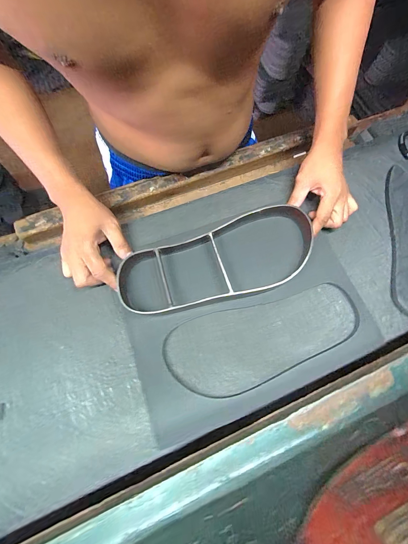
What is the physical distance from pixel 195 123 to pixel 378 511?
0.404 m

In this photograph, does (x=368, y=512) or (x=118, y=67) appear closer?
(x=368, y=512)

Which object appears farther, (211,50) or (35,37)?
(211,50)

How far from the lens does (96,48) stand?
211 mm

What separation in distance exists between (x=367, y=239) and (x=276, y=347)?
23.7 centimetres

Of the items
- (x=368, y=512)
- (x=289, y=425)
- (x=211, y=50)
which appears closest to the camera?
(x=368, y=512)

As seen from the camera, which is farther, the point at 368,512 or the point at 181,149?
the point at 181,149

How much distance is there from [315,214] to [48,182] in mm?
407

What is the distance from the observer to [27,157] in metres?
0.376

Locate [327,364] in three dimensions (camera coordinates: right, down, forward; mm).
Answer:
(176, 128, 363)

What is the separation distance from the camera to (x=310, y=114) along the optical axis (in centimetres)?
146.1

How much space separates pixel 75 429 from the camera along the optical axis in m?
0.363

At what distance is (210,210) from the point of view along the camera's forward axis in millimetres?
433

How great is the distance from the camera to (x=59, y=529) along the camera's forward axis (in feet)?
0.869

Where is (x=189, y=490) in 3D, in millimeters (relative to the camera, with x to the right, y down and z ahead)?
(-11, 197, 259)

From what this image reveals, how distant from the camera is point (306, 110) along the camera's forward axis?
1460 millimetres

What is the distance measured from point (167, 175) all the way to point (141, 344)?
299 mm

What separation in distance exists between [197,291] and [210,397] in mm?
144

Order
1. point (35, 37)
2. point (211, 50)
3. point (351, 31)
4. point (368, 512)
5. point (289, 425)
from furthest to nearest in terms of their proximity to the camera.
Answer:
point (351, 31), point (289, 425), point (211, 50), point (35, 37), point (368, 512)

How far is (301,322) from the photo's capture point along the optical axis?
1.273ft

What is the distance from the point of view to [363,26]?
307mm

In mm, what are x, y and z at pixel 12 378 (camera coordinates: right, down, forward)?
(-252, 138, 381)

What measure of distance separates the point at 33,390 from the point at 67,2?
0.422 metres
